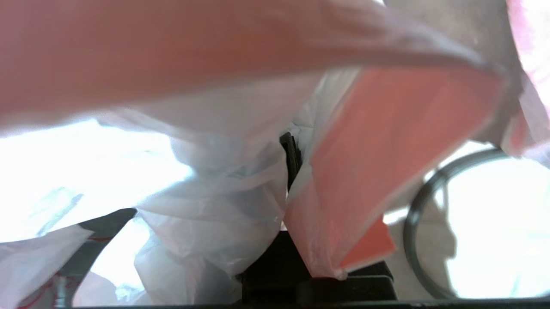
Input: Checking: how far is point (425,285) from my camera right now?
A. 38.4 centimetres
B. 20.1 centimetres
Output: A
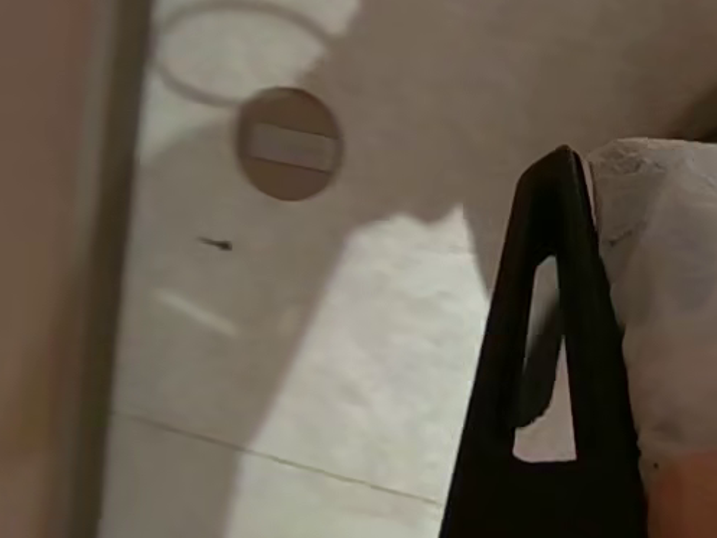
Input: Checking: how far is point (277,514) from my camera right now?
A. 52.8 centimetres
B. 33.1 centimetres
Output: A
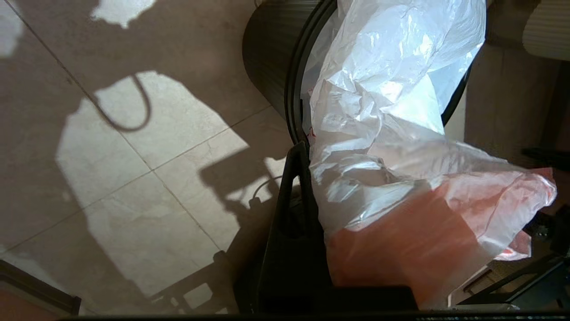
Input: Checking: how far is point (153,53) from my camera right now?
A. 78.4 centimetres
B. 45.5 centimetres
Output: B
